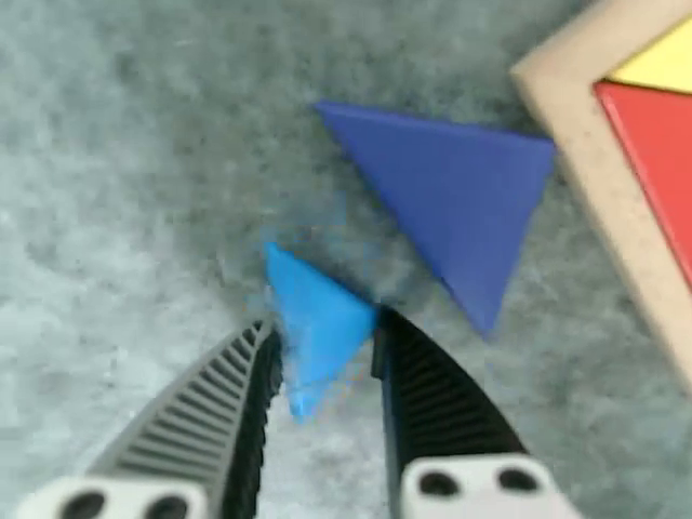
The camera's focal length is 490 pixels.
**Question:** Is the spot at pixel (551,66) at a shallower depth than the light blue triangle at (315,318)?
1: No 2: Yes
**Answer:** 2

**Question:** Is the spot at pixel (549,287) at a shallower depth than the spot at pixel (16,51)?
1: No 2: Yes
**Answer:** 1

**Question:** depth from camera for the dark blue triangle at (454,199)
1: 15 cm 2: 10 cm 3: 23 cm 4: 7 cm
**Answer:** 2

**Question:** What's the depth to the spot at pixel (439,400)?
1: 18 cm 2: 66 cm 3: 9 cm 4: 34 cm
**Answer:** 3

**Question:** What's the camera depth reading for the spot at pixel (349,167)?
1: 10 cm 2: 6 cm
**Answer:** 1

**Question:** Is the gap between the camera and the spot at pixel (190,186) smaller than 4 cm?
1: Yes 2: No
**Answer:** 2

